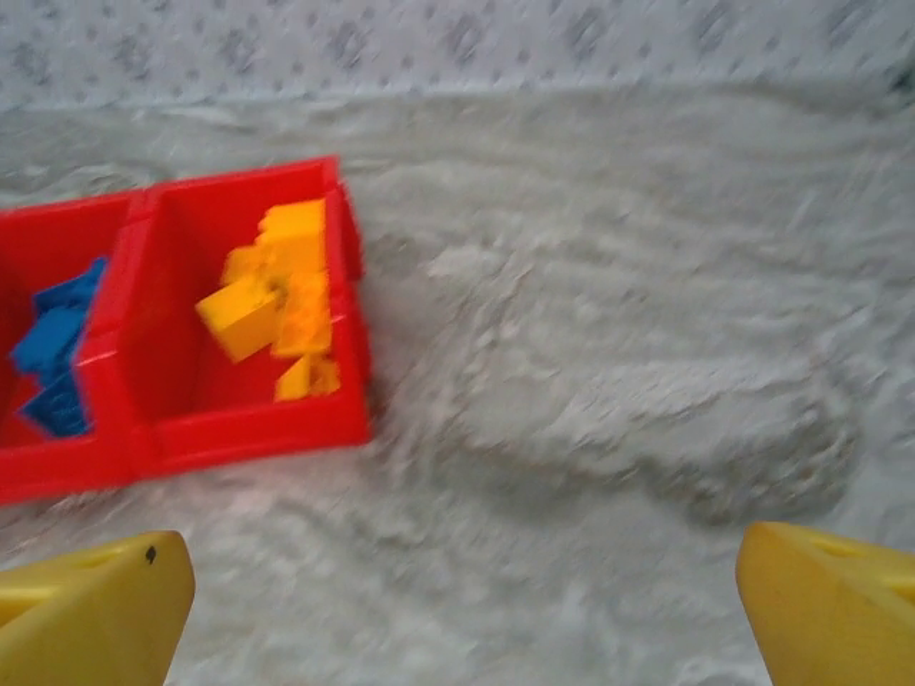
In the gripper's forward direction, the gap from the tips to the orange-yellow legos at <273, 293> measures 25.6 centimetres.
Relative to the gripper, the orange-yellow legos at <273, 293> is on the left.
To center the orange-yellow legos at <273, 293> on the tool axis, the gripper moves 11.5 centimetres left and 4.7 centimetres down.
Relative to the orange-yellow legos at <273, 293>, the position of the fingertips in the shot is lower.
